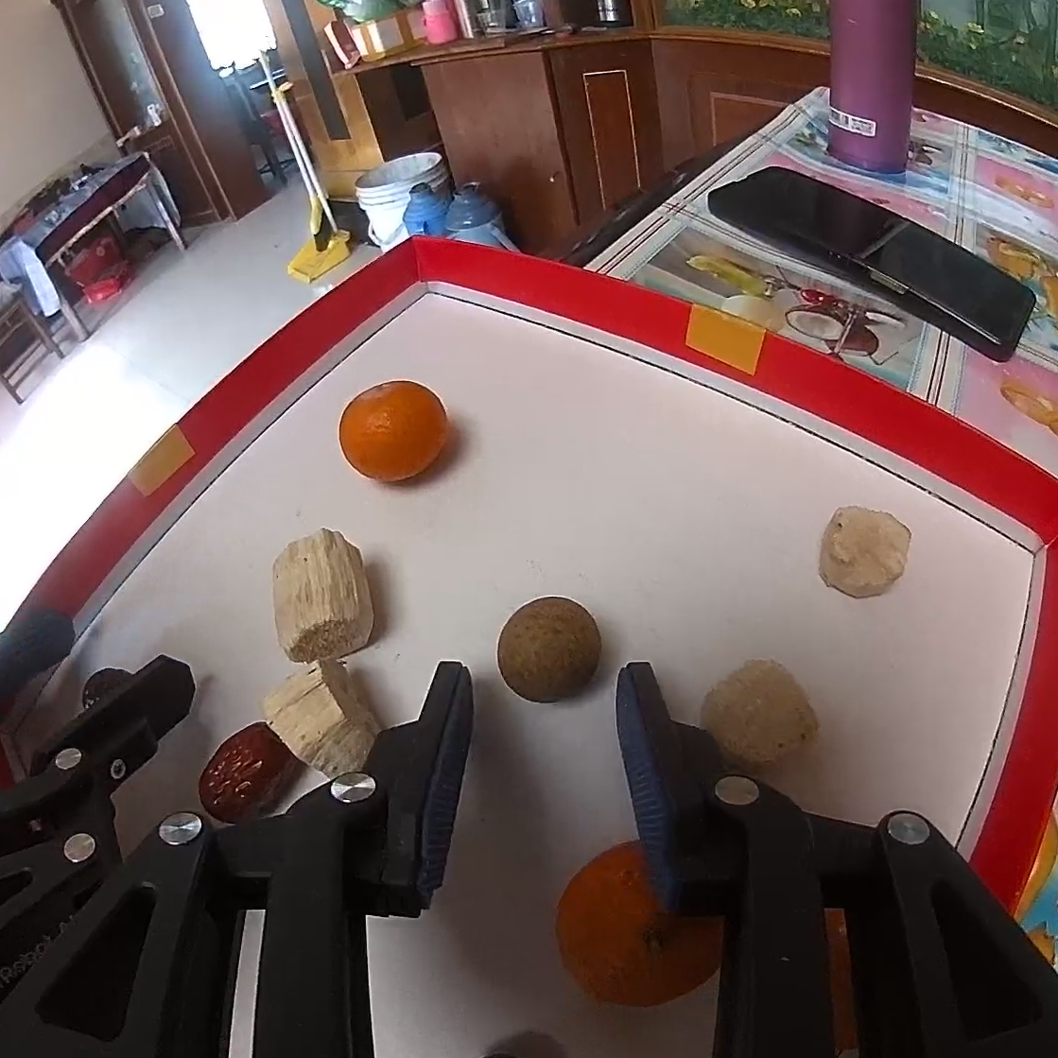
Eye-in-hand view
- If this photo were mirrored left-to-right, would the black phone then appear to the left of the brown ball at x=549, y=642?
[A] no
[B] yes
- B
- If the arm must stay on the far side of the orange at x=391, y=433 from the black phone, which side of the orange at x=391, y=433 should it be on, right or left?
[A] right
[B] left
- B
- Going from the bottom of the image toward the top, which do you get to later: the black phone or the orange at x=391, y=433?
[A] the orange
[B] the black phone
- B
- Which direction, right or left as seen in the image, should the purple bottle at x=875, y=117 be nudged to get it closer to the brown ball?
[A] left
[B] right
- A
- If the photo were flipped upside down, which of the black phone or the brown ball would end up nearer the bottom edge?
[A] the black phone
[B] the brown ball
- A
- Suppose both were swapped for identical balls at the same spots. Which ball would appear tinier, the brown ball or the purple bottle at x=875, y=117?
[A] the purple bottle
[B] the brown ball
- A
